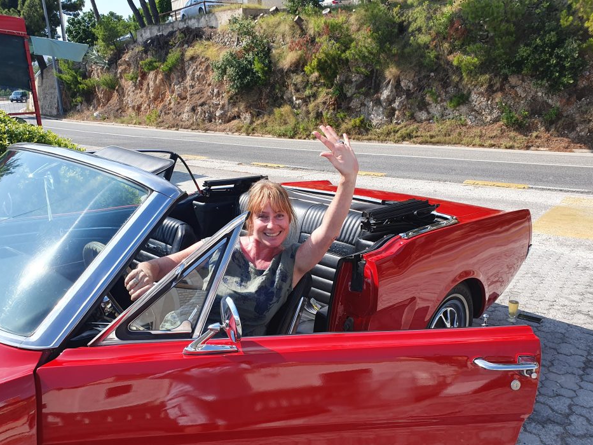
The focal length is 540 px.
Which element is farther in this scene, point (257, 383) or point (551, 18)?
point (551, 18)

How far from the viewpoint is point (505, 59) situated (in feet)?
66.3

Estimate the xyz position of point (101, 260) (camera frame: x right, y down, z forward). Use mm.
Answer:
(-682, 134, 1878)

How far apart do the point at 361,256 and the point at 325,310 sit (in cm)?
41

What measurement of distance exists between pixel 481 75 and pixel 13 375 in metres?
21.9

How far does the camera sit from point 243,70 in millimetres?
28249

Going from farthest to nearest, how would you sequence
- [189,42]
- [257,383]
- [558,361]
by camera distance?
[189,42], [558,361], [257,383]

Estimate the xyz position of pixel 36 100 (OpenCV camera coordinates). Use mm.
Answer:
(-5619, -2645, 11643)

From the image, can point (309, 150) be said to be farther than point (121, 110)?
No

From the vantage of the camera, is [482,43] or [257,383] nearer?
[257,383]

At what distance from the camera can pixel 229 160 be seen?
16.4 metres

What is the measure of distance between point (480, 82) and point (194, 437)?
851 inches

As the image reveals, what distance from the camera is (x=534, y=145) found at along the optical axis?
60.9ft

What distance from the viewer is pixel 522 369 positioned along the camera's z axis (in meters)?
2.04

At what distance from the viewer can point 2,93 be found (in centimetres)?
1215

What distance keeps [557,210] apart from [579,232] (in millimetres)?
1561

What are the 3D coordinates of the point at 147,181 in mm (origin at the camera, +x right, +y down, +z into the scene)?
(-587, -161, 2111)

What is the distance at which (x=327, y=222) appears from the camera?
2.57 m

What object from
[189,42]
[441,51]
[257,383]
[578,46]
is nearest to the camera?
[257,383]

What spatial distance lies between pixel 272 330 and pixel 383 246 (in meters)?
0.93

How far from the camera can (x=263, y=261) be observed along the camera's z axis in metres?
2.55

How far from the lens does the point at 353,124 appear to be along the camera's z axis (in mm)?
23395

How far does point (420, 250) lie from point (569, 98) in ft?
62.3
